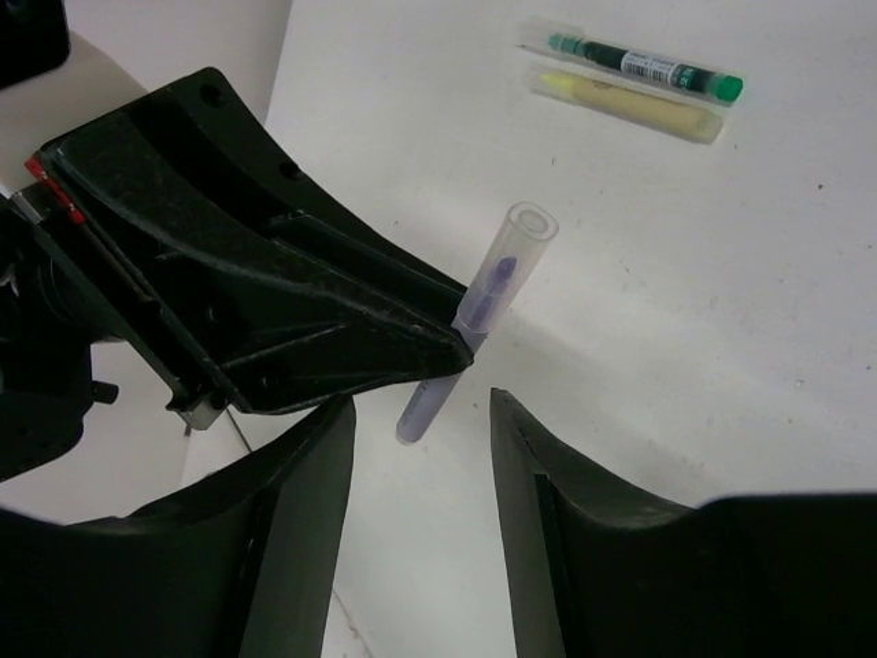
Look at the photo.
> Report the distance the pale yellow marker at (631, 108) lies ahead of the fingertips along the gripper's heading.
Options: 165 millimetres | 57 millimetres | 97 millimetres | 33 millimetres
165 millimetres
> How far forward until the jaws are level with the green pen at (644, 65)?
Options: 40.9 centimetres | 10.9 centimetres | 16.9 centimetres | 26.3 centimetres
16.9 centimetres
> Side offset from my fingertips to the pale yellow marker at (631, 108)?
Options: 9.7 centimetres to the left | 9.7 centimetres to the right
9.7 centimetres to the right
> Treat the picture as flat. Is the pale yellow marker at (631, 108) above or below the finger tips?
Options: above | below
above
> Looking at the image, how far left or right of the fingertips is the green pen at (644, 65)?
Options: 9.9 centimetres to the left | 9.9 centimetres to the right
9.9 centimetres to the right
